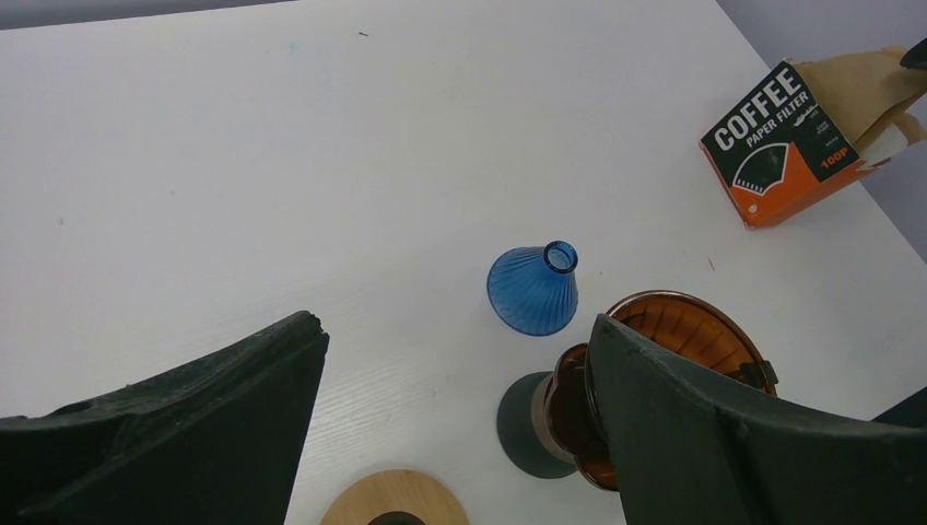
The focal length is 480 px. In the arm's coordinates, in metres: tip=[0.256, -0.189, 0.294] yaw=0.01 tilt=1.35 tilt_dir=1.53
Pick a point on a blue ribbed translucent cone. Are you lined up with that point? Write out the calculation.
Blue ribbed translucent cone: pixel (532, 290)
Spot straight below the gripper: (402, 432)
Offset right in the picture ≈ 0.107 m
Offset up in the picture ≈ 0.121 m
Picture right, in the arm's axes = (cos(yaw), sin(yaw)) = (cos(0.01), sin(0.01)) = (1.000, 0.010)
Picture up, in the arm's axes = (-sin(yaw), cos(yaw)) = (-0.010, 1.000)
Move = offset right × picture right + offset up × picture up = 0.107 × (1.000, 0.010) + 0.121 × (-0.010, 1.000) = (0.106, 0.122) m
Target = tip + move = (0.256, -0.189) + (0.106, 0.122) = (0.362, -0.067) m
Length of the move = √(0.106² + 0.122²) = 0.162 m
Lined up (within 0.02 m)? 0.162 ≥ 0.02, so no
